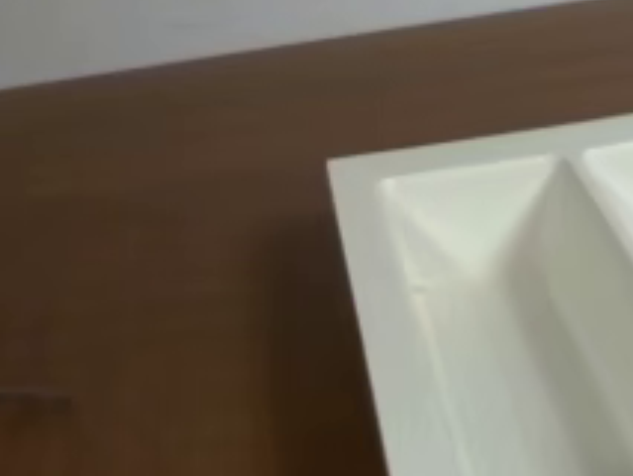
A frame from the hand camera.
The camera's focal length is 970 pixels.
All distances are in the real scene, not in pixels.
How far is the spot at (369, 296) from the spot at (346, 108)?
Answer: 234 millimetres.
The spot at (346, 108) closer than the spot at (156, 328)?
Answer: No.
distance from camera to the spot at (595, 58)?
Answer: 552 millimetres.
Say the depth of the spot at (230, 22).
Answer: 608 millimetres.
which is nearer, the spot at (90, 179) or the spot at (369, 296)
Answer: The spot at (369, 296).
From the camera, how far is the spot at (506, 438)?
Answer: 345 millimetres.
